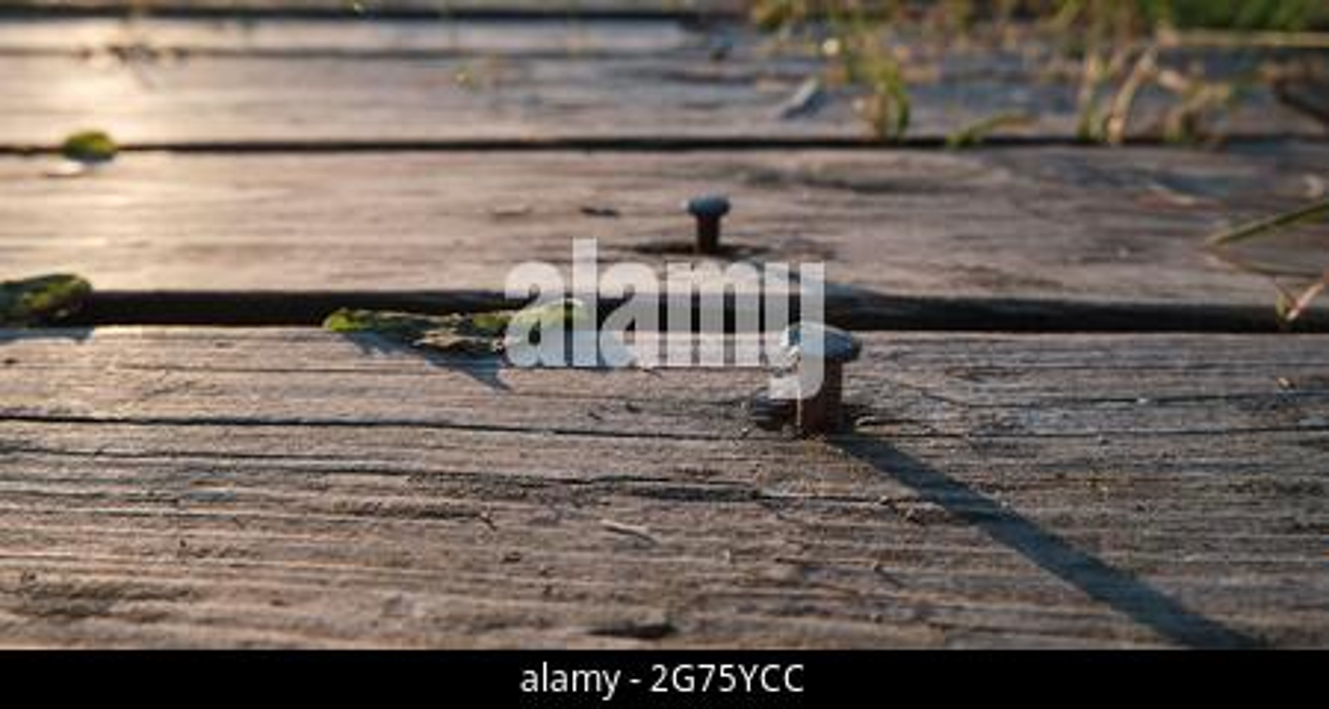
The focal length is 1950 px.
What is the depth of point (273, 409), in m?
0.35
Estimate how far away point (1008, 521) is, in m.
0.31
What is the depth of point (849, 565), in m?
0.30
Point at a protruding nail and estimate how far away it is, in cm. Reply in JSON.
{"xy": [831, 376], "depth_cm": 33.4}
